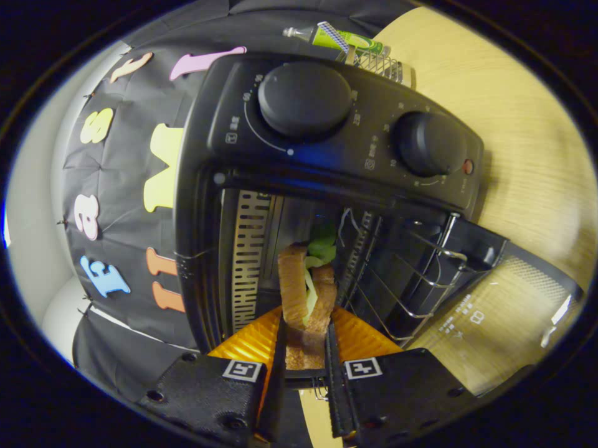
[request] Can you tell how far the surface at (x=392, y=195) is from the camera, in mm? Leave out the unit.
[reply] 92
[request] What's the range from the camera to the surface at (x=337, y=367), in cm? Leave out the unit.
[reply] 6.4
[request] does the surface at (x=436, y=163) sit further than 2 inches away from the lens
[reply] Yes
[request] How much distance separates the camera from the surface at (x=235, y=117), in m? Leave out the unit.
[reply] 0.070
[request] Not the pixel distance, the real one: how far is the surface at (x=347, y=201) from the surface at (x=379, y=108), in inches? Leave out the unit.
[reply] 2.2
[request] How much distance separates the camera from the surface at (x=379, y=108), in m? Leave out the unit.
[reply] 0.073
